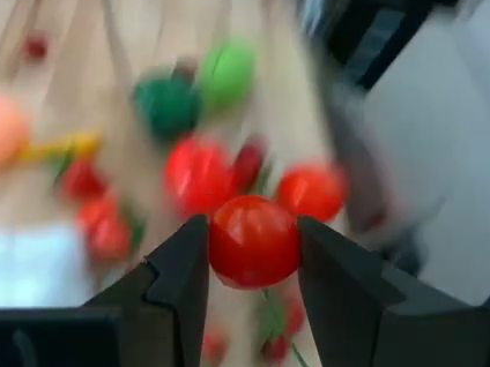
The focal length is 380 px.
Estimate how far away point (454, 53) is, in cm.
228.4
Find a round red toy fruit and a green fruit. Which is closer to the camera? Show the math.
Round red toy fruit: at (253, 233), depth ≈ 9.7 cm
Green fruit: at (228, 69), depth ≈ 34.6 cm
Compare the depths: 9.7 < 34.6
Closer: round red toy fruit
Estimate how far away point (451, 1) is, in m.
0.580
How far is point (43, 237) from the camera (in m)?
0.232
